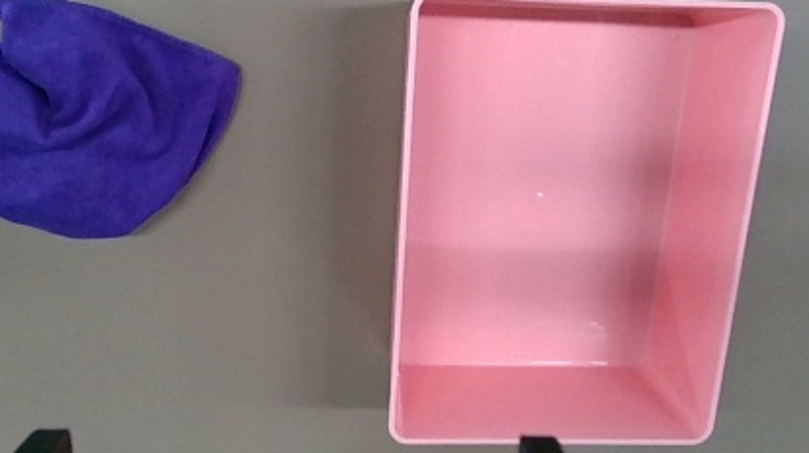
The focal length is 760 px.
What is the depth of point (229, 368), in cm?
63.5
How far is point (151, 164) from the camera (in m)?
0.572
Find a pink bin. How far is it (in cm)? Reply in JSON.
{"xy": [585, 131], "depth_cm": 59.4}
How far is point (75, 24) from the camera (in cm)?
54.1
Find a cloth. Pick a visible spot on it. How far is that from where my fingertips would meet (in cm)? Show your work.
Where the fingertips would meet: at (302, 450), depth ≈ 16.4 cm
Cloth: at (81, 122), depth ≈ 54.2 cm
Forward = object depth - fingertip depth = 54.2 - 16.4 = 37.8 cm
Right of the fingertips ≈ -18.4 cm
Down from the fingertips ≈ -9.8 cm
Total distance = sqrt(forward^2 + right^2 + down^2) = sqrt(37.8^2 + (-18.4)^2 + (-9.8)^2) = 43.2 cm
